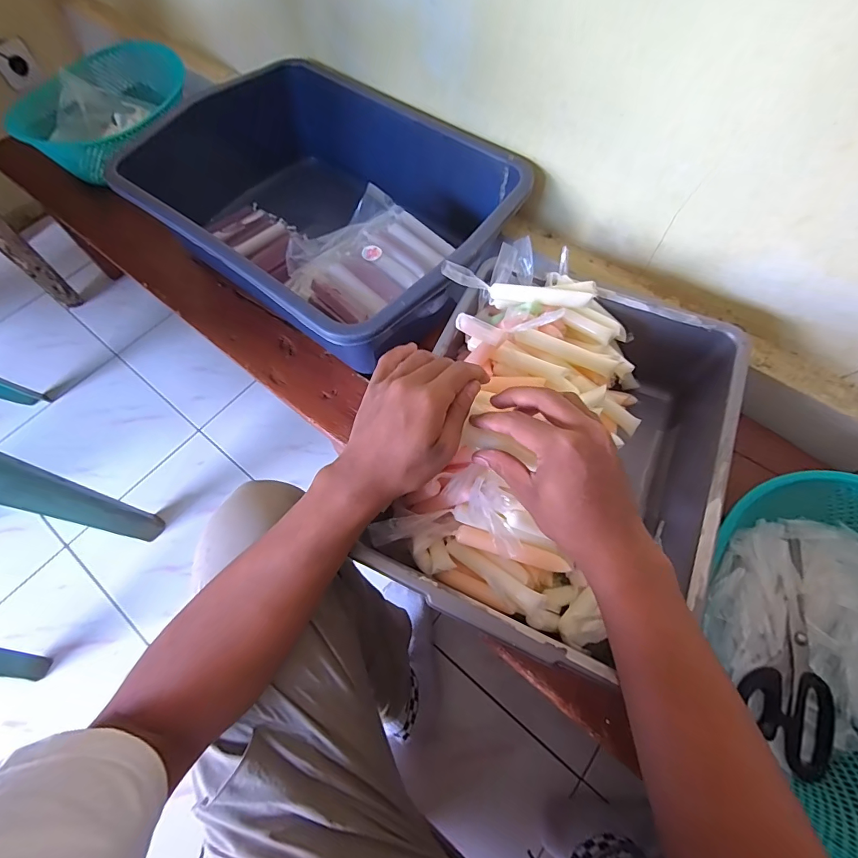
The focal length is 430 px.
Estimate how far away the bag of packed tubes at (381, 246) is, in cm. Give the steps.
Edge pixels: (302, 298), (410, 213)
Real size across the line of sight ~ 17.4 cm
Size in pixels = sqrt((410 - 302)**2 + (298 - 213)**2) = 137 px
Distance from the camera = focal length * real size / size in pixels = 430 * 17.4 / 137 = 54.6 cm
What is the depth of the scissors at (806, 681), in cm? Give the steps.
Edge pixels: (786, 540), (832, 753)
Real size across the line of sight ~ 20.9 cm
Size in pixels = sqrt((832 - 786)**2 + (753 - 540)**2) = 218 px
Distance from the camera = focal length * real size / size in pixels = 430 * 20.9 / 218 = 41.2 cm
